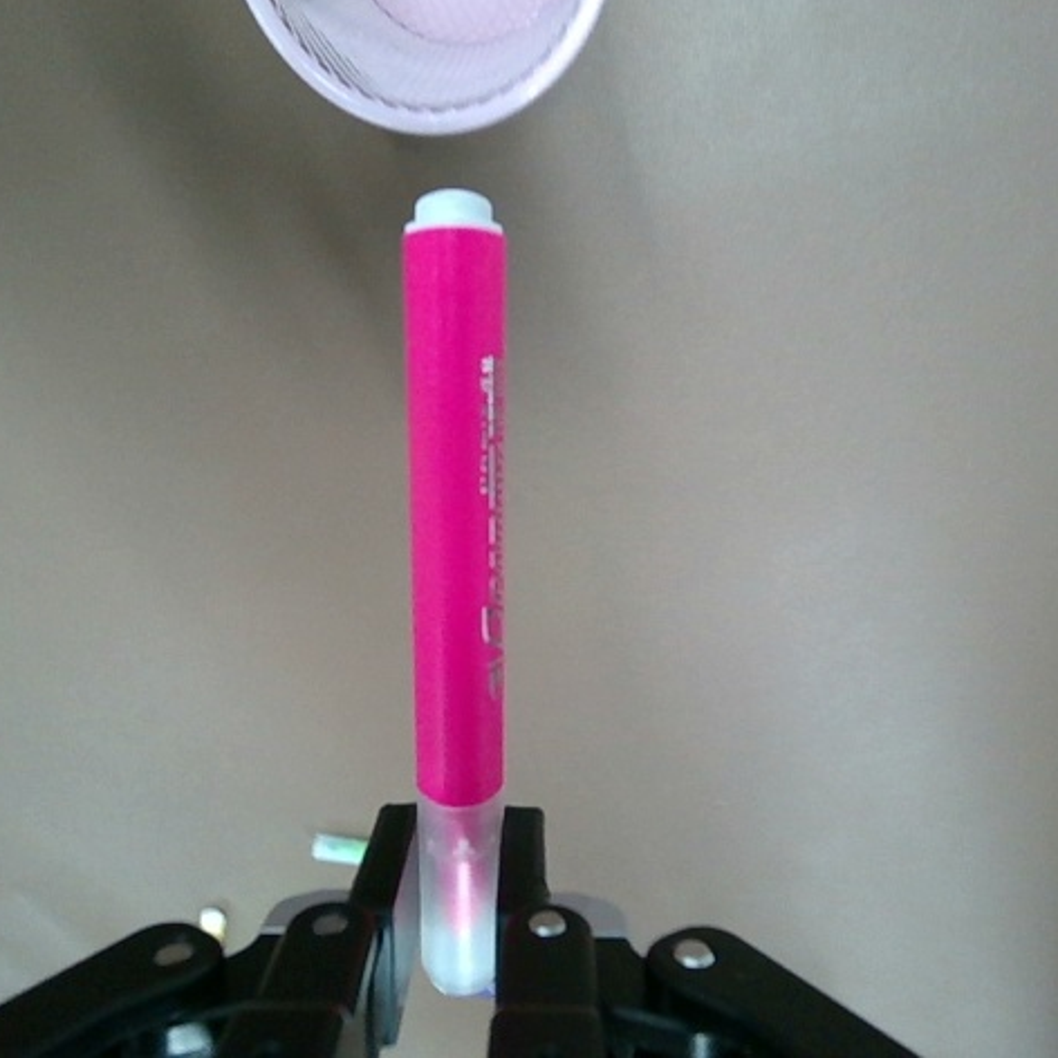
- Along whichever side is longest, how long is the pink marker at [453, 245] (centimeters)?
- ~13.1 centimeters
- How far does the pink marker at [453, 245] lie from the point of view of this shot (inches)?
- ~4.8 inches
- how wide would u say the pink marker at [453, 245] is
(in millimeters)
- ~14 millimeters
